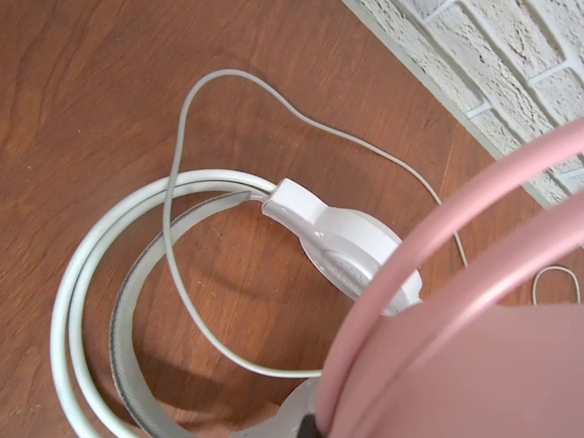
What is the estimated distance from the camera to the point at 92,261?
0.757 feet

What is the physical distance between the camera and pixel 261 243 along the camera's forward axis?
0.286 meters

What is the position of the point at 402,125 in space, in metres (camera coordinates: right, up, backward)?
(0.124, 0.096, -0.377)

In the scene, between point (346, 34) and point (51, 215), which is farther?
point (346, 34)

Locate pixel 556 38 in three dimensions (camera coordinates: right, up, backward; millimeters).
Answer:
(275, 175, -337)

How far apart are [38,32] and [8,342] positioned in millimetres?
177

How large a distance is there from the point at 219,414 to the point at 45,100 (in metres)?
0.225

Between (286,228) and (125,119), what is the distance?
13.7cm

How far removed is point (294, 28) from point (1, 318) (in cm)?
29.6

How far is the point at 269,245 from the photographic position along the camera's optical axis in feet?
0.947

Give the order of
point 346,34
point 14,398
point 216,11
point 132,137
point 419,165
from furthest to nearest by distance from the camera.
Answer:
point 419,165 > point 346,34 > point 216,11 > point 132,137 > point 14,398

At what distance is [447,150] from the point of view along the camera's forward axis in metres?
0.406

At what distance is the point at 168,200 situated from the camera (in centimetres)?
21.2

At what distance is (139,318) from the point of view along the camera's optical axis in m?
0.242

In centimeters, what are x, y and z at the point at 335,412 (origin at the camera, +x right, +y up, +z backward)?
(1.0, -4.2, -7.9)

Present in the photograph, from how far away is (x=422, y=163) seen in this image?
0.383 meters

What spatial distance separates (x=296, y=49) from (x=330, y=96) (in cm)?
5.0

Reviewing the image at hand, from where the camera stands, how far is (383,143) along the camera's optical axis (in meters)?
0.359

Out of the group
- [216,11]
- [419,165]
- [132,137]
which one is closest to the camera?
[132,137]

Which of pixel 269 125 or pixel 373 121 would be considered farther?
pixel 373 121

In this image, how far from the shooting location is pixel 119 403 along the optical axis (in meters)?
0.229

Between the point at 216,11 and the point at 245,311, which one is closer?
the point at 245,311

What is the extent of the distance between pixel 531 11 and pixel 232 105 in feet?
1.009
